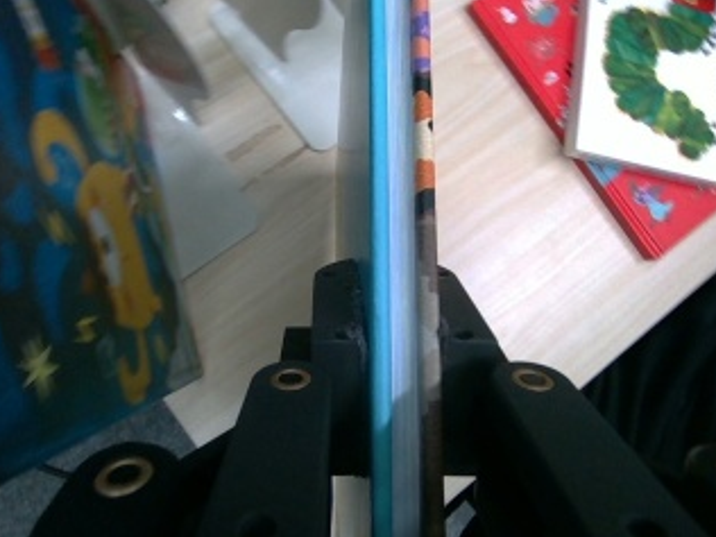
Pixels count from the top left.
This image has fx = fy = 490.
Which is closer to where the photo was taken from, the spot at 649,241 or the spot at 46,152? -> spot at 46,152
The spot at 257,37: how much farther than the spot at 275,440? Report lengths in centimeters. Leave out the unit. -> 30
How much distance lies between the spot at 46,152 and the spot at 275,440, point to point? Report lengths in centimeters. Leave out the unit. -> 16
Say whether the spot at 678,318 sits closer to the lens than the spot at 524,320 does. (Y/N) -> N
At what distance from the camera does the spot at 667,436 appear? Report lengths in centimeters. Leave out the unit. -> 44
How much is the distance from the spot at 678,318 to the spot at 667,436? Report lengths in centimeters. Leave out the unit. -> 11
